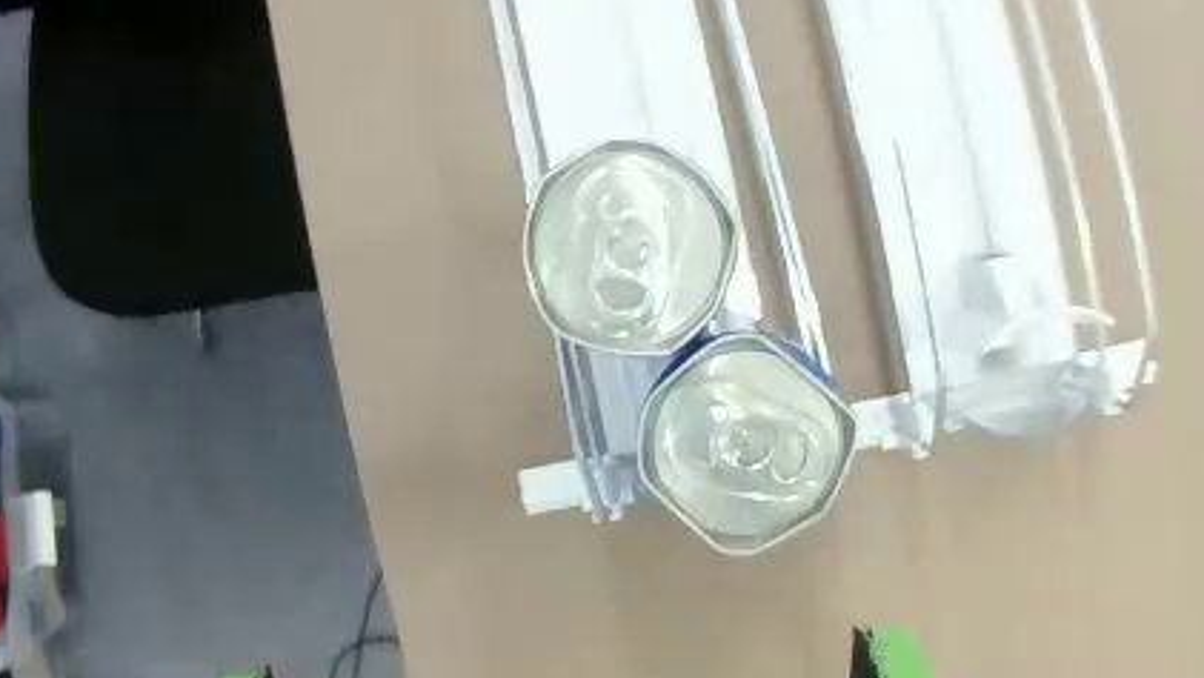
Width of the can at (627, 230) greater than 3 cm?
Yes
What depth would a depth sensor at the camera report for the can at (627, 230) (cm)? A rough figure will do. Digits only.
24
